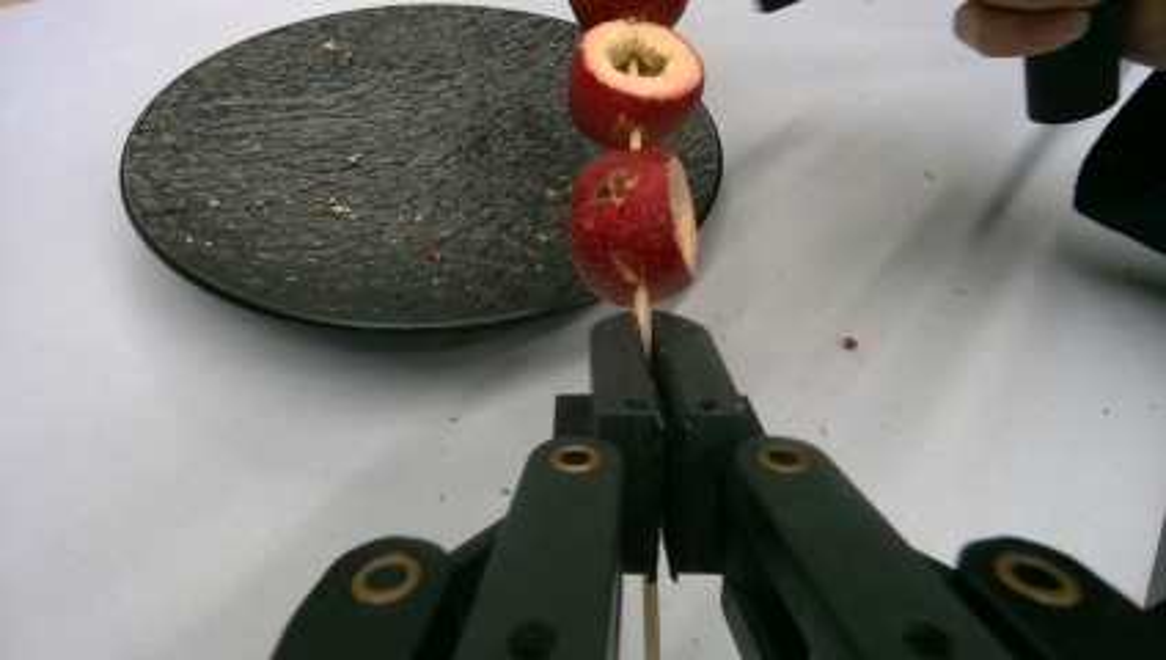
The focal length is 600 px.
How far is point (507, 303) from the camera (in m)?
0.17
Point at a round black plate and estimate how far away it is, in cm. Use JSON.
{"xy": [353, 158], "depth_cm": 22.2}
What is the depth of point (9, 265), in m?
0.19
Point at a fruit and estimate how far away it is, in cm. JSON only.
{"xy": [636, 67], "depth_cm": 11.5}
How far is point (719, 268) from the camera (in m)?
0.21
